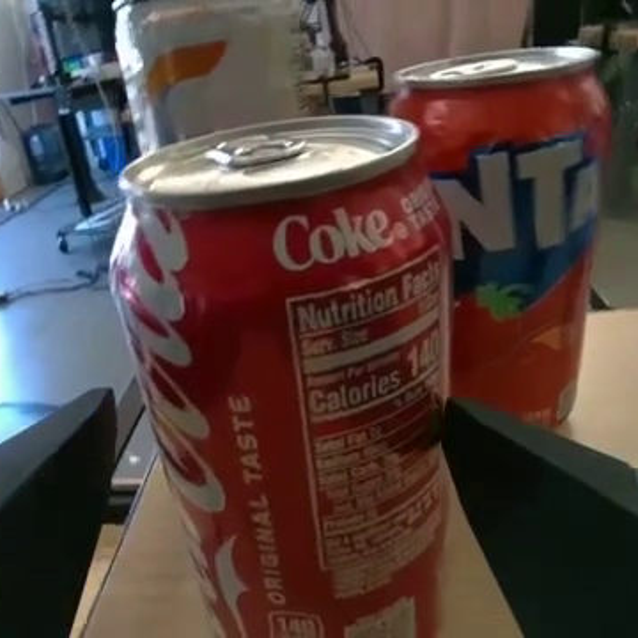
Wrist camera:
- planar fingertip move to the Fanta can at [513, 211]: 6 centimeters to the right, then 3 centimeters up
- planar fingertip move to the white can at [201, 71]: 2 centimeters to the left, then 6 centimeters up
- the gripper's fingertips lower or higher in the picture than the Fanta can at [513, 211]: lower
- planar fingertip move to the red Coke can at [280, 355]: 0 centimeters to the left, then 2 centimeters up
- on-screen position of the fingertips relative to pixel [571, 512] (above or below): above
